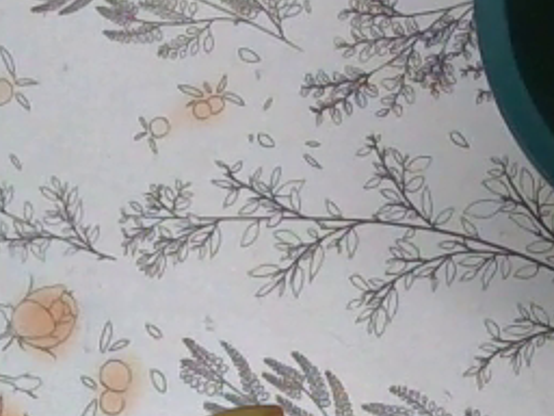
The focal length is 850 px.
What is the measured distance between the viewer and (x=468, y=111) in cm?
20.1

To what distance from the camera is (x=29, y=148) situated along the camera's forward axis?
24.6 centimetres

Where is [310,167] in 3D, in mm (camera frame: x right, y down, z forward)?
(9, -10, 215)

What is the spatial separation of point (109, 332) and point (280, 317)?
4.6 centimetres

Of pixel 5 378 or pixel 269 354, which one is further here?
pixel 5 378

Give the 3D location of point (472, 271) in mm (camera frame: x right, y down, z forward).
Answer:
(46, 15, 196)

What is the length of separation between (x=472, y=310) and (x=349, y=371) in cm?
3.3

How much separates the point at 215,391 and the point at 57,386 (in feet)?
0.144

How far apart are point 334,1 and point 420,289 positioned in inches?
3.04

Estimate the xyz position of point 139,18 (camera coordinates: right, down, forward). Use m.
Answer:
(-0.037, -0.052, 0.239)

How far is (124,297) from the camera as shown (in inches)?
9.04

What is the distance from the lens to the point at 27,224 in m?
0.243

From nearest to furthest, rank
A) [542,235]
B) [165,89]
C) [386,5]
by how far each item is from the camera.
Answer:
1. [542,235]
2. [386,5]
3. [165,89]

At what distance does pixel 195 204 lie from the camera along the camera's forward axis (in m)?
0.225

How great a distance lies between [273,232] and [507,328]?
0.205ft

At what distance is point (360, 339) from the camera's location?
205 millimetres

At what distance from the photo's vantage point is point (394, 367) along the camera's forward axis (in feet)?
0.659

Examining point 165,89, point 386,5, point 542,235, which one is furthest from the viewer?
point 165,89

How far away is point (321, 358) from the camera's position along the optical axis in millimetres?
208

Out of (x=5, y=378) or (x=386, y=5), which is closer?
(x=386, y=5)

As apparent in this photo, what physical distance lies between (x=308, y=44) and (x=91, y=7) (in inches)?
2.61

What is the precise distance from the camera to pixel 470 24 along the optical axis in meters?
0.203
